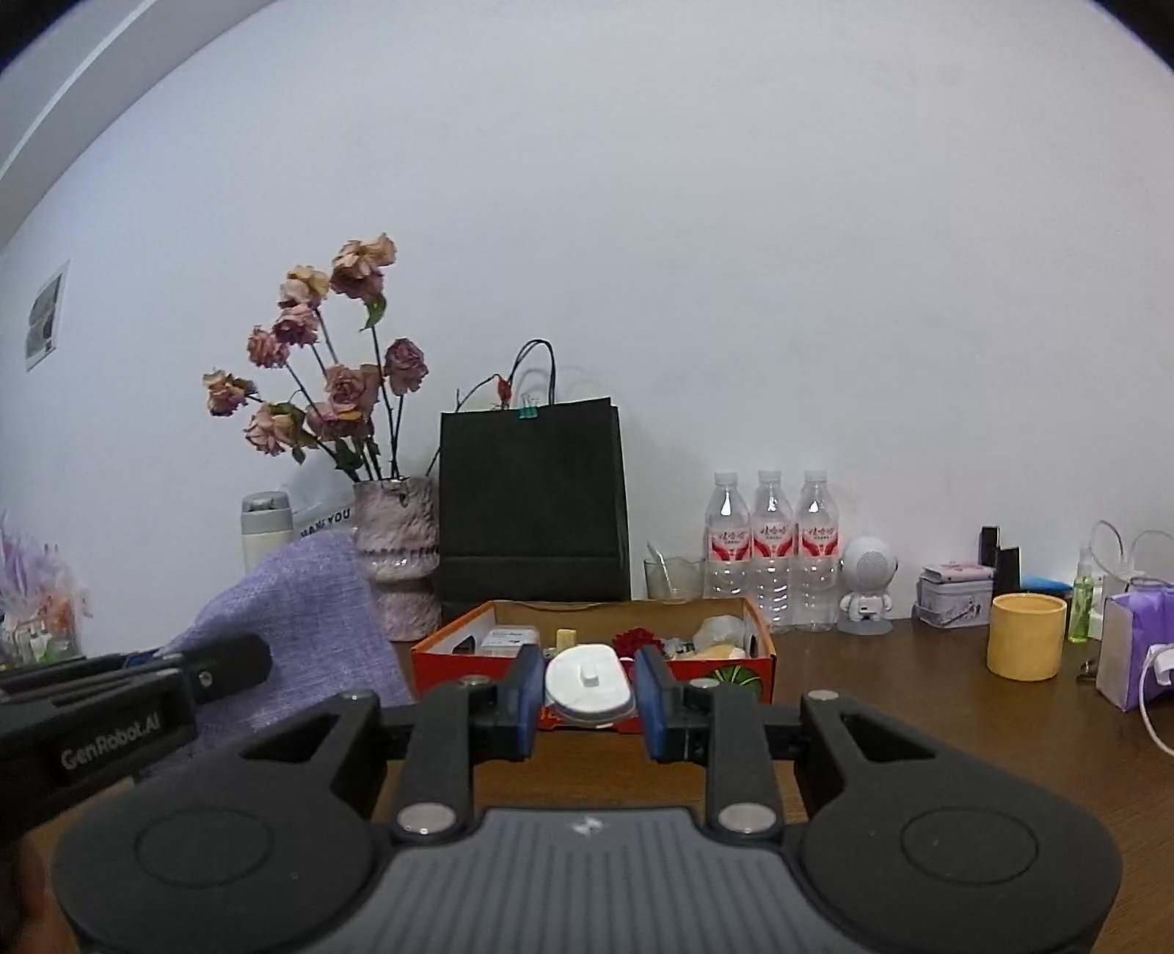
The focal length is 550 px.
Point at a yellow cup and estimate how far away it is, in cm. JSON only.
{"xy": [1025, 635], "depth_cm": 42.1}
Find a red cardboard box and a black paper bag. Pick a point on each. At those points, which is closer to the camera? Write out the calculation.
Red cardboard box: pixel (440, 665), depth ≈ 46.6 cm
Black paper bag: pixel (532, 500), depth ≈ 70.1 cm
Compare the depths: 46.6 < 70.1
Closer to the camera: red cardboard box
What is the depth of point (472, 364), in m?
0.80
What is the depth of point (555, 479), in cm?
69.3
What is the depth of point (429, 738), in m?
0.07
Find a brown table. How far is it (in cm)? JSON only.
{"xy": [935, 686], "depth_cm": 46.1}
